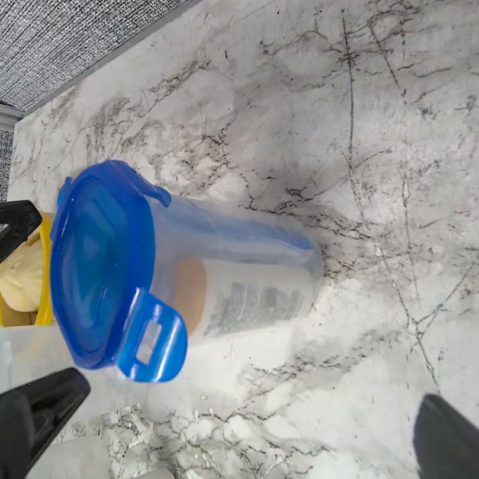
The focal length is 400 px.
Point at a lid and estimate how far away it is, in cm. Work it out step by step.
Position in the image: (118, 325)
Edges: (100, 163), (126, 375)
Size in pixels = sqrt((126 - 100)^2 + (375 - 163)^2) = 214 px
Physical size: about 8.3 cm
Distance = focal length * physical size / size in pixels = 400 * 8.3 / 214 = 15.5 cm
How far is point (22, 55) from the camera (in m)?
0.632
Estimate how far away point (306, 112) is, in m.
0.288
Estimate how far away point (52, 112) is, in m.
0.656
